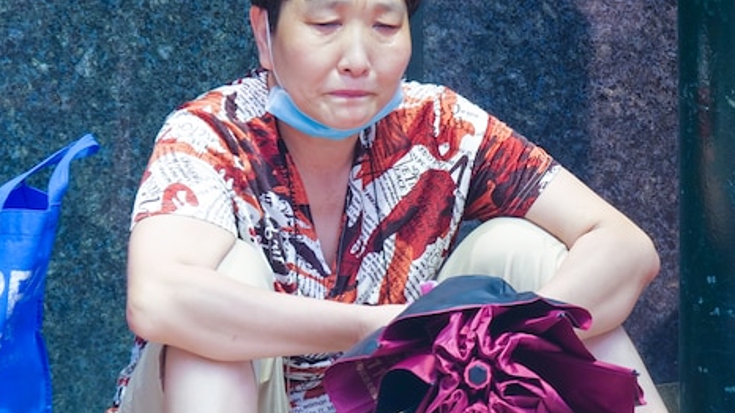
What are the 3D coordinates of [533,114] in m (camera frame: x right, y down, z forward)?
(0.38, -0.21, 7.56)

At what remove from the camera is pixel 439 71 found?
24.3 ft

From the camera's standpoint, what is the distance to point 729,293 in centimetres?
564

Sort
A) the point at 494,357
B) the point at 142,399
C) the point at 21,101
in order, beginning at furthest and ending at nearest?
the point at 21,101 > the point at 142,399 > the point at 494,357

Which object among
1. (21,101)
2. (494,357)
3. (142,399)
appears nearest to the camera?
(494,357)

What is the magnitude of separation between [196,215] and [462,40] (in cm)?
219

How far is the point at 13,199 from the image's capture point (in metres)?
6.62

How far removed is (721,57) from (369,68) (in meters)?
0.59

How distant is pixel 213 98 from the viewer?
19.1 ft

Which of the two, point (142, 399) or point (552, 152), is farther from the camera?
point (552, 152)

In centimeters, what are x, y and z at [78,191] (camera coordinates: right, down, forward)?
(-61, -3, 705)

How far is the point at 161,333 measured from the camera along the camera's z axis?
506 centimetres

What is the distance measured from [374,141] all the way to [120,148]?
1257 millimetres

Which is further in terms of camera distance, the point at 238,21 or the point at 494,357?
the point at 238,21

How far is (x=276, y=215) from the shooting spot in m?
5.74

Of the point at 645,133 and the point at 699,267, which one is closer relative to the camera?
the point at 699,267

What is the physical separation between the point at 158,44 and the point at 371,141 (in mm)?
1241

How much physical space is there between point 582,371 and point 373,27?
1.13 metres

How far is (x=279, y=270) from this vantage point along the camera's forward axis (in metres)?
5.74

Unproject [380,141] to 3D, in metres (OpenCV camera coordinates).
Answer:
(0.02, -0.12, 5.95)

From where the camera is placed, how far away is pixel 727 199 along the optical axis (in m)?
5.62

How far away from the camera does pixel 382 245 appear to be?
19.3 ft

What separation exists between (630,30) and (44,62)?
1464 millimetres
